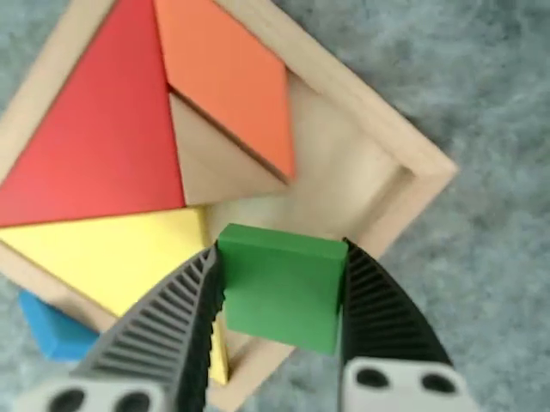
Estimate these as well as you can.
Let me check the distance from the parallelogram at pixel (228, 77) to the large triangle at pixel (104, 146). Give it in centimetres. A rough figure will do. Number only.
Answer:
4
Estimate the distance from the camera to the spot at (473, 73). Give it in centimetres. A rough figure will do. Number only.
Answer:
10
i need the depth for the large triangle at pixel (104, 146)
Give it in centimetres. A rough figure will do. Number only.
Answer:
11
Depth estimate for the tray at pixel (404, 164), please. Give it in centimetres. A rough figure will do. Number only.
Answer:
11
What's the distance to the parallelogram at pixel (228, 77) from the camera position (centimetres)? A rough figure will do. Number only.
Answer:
11
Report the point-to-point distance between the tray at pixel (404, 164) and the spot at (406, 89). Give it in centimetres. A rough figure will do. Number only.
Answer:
2
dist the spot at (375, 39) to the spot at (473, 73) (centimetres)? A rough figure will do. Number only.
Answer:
3
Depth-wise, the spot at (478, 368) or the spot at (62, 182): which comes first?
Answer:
spot at (62, 182)
